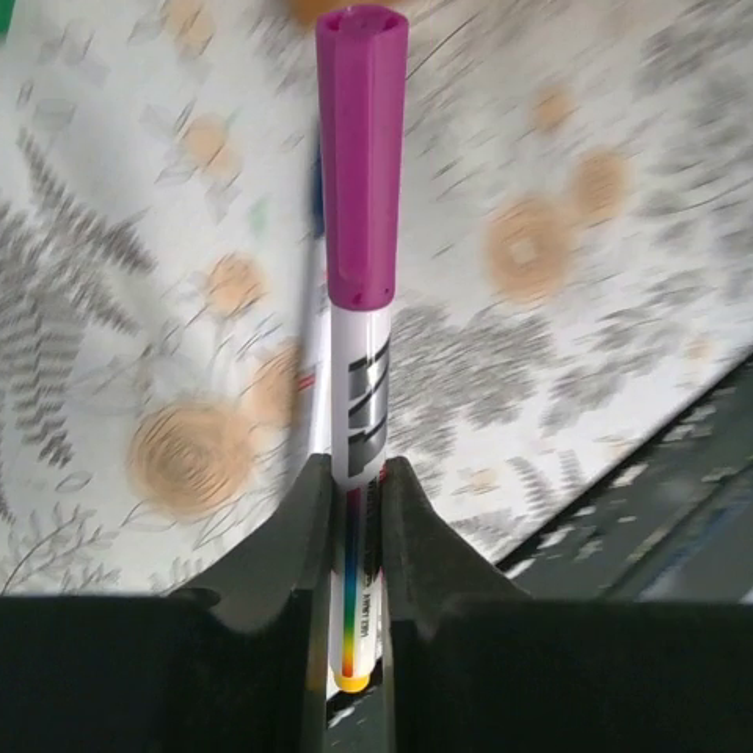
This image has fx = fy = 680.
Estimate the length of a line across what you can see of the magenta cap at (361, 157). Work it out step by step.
Physical size ≈ 1.1 cm
Edge pixels: (322, 157), (400, 157)
Size in the image = 400 − 322 = 78 px
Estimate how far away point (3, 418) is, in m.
0.193
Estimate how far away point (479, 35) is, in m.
0.236
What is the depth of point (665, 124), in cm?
28.0
